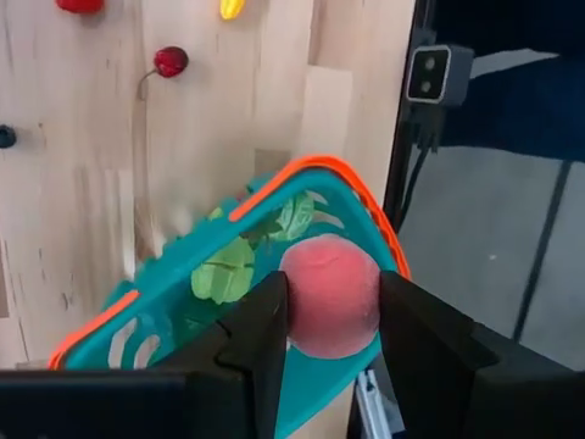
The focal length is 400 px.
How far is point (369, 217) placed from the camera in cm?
27.5

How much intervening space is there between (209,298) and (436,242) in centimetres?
142.2

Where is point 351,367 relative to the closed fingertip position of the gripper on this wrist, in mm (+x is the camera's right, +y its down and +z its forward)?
(35, 99, 204)

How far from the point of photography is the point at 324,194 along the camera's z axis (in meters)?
0.266

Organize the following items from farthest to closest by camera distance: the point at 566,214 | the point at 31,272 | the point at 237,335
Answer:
the point at 566,214 → the point at 31,272 → the point at 237,335

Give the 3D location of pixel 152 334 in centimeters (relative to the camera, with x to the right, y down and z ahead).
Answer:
(-11.9, 9.8, 33.8)

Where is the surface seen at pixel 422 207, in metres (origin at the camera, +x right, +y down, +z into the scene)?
(0.501, -0.045, 1.510)

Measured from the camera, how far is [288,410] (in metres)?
0.317

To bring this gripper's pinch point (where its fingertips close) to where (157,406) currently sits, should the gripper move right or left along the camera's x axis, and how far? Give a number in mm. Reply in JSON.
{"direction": "left", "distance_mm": 25}

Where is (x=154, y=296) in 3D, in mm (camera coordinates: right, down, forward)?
(-78, 44, 223)

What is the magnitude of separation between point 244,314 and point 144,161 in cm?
25.0

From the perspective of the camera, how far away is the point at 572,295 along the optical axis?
2.070 m

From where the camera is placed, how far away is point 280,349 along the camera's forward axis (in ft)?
0.289

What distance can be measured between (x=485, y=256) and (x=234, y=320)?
187.4 centimetres

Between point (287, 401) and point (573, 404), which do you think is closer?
point (573, 404)

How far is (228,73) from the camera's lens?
0.300 meters

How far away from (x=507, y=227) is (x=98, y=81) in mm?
1815

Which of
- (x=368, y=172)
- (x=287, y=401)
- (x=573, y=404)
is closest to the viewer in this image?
(x=573, y=404)

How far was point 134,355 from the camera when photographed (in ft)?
1.102

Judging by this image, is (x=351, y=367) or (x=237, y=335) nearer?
(x=237, y=335)

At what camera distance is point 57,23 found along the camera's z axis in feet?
0.833

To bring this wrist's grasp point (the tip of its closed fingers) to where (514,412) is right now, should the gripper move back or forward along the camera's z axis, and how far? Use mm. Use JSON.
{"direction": "back", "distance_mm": 60}

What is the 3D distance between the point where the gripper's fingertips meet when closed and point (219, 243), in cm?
13.0

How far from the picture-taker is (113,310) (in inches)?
8.77

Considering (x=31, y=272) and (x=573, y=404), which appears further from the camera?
(x=31, y=272)

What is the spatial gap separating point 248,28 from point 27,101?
15.8 cm

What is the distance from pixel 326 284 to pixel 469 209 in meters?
1.668
